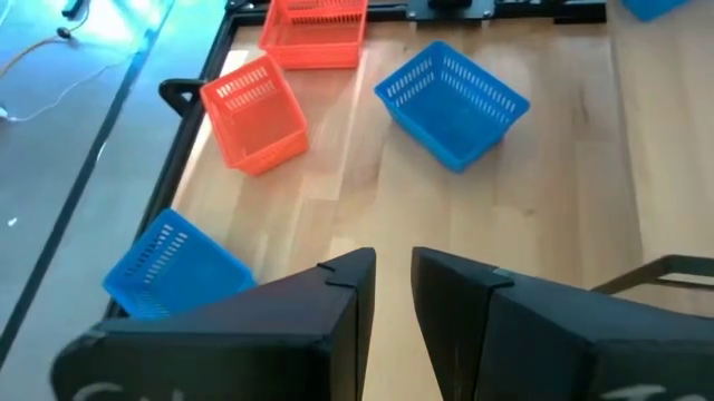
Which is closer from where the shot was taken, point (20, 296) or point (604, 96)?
point (604, 96)

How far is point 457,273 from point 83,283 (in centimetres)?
172.5

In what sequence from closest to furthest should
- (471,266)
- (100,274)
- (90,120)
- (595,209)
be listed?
(471,266), (595,209), (100,274), (90,120)

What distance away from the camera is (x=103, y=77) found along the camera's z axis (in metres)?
1.908

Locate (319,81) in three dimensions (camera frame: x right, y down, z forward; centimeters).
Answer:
(-6.4, -19.6, 57.3)

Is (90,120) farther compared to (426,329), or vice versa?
(90,120)

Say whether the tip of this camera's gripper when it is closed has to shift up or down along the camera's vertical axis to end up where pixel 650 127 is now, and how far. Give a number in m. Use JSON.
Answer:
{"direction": "up", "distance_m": 0.081}

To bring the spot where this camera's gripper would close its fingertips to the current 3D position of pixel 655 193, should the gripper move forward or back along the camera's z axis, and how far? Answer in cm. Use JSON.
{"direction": "forward", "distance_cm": 14.9}

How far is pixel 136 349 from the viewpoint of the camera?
35mm

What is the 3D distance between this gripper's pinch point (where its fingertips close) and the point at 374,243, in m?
0.330

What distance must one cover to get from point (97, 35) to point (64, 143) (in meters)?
0.777

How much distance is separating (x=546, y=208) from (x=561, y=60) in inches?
9.40

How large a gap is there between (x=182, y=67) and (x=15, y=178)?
0.934 m

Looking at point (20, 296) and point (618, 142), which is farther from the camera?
point (20, 296)

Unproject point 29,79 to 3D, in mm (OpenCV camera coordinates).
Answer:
(-1846, -704, 1997)

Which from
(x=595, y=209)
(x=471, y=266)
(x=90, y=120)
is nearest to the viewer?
(x=471, y=266)

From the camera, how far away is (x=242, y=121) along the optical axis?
558 millimetres

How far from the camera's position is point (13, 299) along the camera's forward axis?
139.6cm

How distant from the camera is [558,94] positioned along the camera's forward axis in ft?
1.595

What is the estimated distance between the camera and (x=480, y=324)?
0.064 meters

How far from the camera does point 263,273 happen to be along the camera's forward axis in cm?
44.5

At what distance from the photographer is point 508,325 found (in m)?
0.055

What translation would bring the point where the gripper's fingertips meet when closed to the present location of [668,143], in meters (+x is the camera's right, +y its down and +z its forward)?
(0.227, -0.067, 0.164)

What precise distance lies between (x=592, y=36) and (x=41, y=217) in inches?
80.15

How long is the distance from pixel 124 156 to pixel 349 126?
1542mm

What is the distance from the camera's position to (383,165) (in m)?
0.485

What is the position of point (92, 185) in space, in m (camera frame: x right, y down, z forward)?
(-1.192, -0.088, 1.589)
